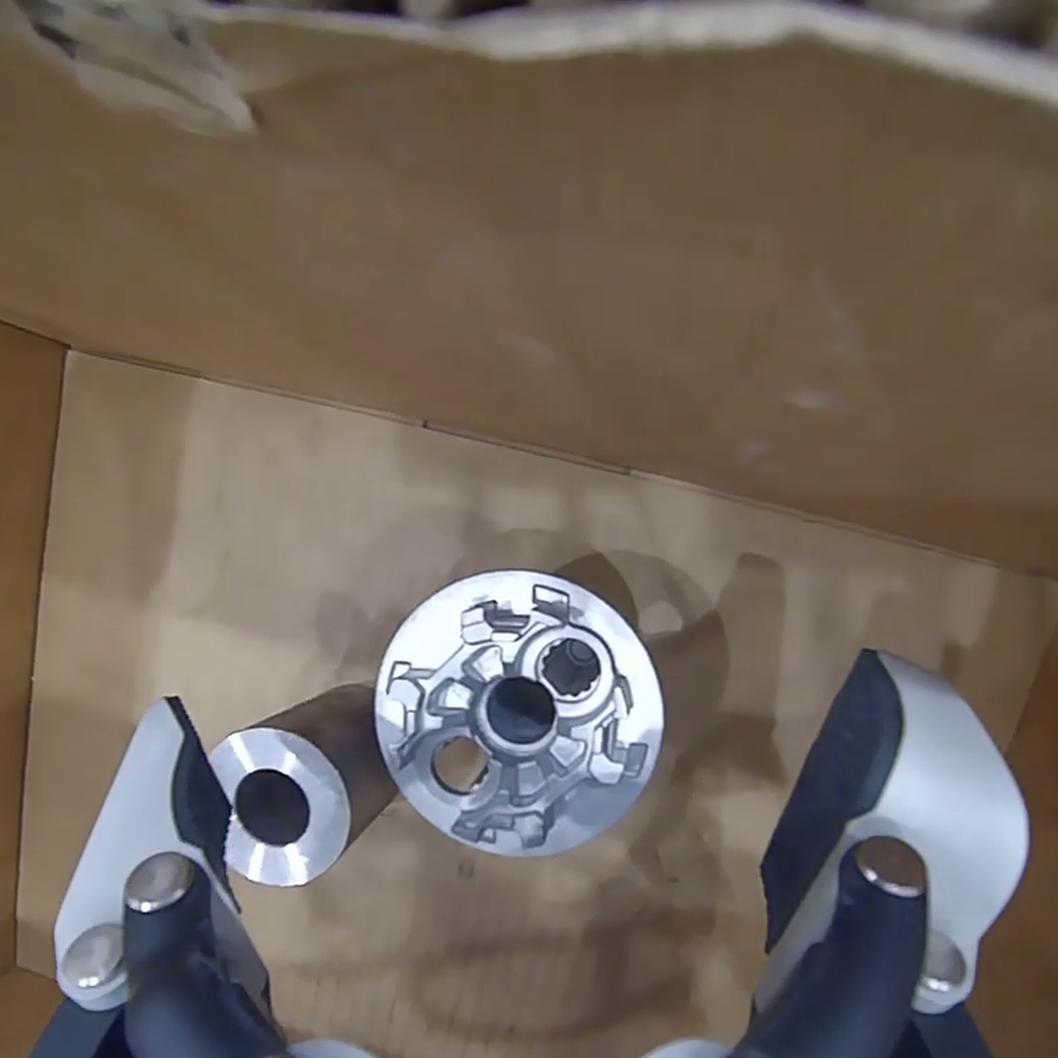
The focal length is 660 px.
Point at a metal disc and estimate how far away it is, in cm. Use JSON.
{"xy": [453, 729], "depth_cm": 12.6}
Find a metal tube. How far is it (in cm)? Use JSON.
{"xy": [282, 807], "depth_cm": 14.9}
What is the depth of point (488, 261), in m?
0.061
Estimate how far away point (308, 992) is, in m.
0.210
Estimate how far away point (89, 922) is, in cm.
8.0
